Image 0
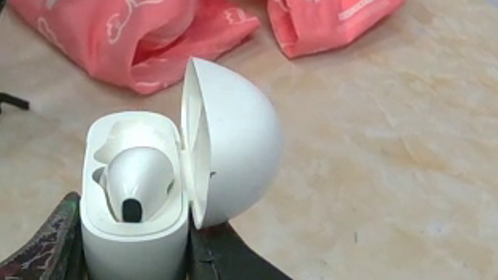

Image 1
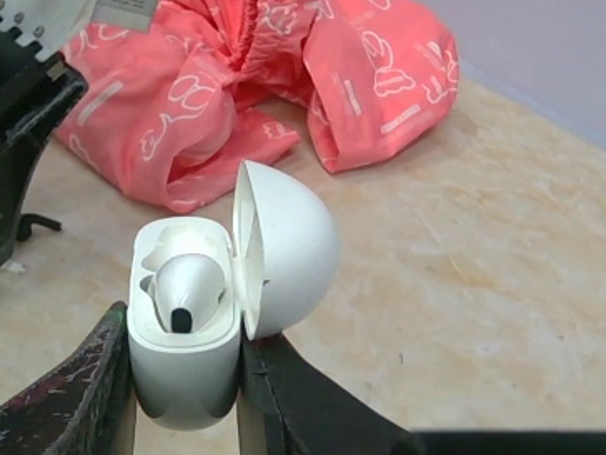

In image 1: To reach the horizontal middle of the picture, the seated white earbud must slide right.
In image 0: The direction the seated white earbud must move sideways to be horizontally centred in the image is right.
